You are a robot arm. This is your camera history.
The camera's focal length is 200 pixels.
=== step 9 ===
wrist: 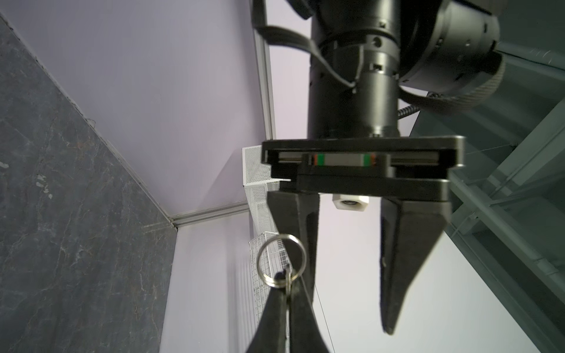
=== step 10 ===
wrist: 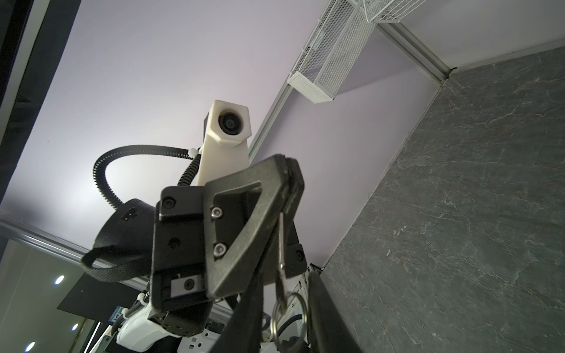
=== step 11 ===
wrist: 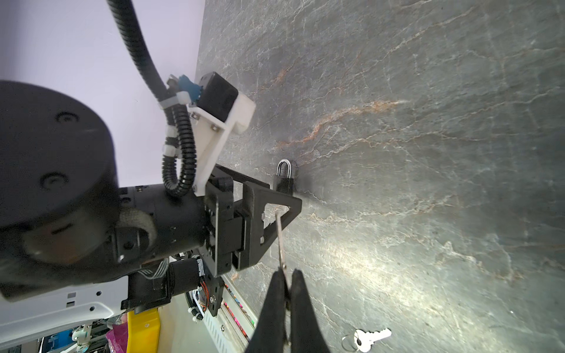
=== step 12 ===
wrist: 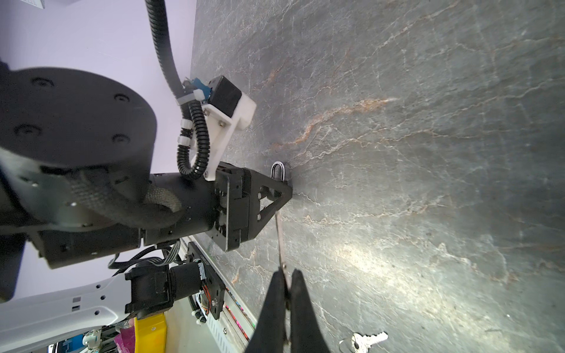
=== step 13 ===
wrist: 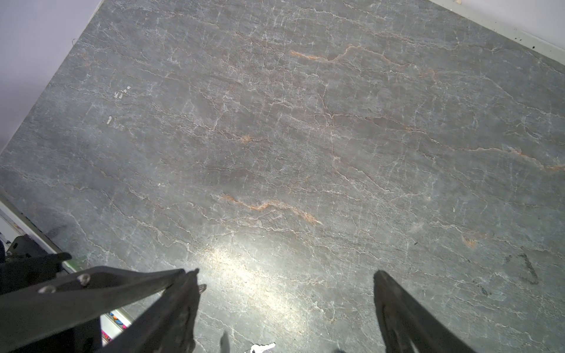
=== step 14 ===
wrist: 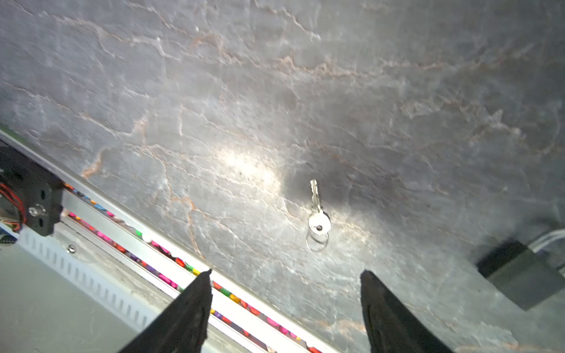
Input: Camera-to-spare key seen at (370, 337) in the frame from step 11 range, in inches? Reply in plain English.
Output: The range from the camera to the spare key seen at (370, 337) in the frame from step 11 is 7 in.
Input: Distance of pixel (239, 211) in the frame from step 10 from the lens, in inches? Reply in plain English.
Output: Looking through the camera, pixel (239, 211) in the frame from step 10 is about 5 in away.
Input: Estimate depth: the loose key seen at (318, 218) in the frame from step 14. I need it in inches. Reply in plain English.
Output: The distance from the camera to the loose key seen at (318, 218) in the frame from step 14 comes out to 6 in.
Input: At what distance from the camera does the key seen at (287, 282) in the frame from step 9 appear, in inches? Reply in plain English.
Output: The key seen at (287, 282) in the frame from step 9 sits 3 in from the camera.
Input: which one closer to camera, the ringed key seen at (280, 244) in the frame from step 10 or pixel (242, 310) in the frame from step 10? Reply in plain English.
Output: Looking at the ringed key seen at (280, 244) in the frame from step 10 and pixel (242, 310) in the frame from step 10, the camera sits closer to pixel (242, 310) in the frame from step 10.
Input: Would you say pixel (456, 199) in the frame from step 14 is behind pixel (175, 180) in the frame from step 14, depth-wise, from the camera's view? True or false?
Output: false
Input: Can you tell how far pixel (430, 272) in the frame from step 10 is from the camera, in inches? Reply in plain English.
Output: Pixel (430, 272) in the frame from step 10 appears at a camera distance of 14 in.
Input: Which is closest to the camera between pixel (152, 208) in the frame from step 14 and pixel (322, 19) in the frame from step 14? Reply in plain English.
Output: Pixel (152, 208) in the frame from step 14 and pixel (322, 19) in the frame from step 14 differ in depth, and the closer of them is pixel (322, 19) in the frame from step 14.
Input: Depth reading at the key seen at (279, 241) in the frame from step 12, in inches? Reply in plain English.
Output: The camera sees the key seen at (279, 241) in the frame from step 12 at a depth of 11 in.
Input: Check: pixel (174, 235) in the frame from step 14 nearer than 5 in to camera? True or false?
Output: false
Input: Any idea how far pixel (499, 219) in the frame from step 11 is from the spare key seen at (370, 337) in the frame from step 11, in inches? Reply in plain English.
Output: A straight line from pixel (499, 219) in the frame from step 11 to the spare key seen at (370, 337) in the frame from step 11 would be 5 in long.
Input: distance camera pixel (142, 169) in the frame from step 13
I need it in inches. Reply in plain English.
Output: Pixel (142, 169) in the frame from step 13 is at a depth of 14 in.
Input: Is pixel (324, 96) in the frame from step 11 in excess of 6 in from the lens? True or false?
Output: true
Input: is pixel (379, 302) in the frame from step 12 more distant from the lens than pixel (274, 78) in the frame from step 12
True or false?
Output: false
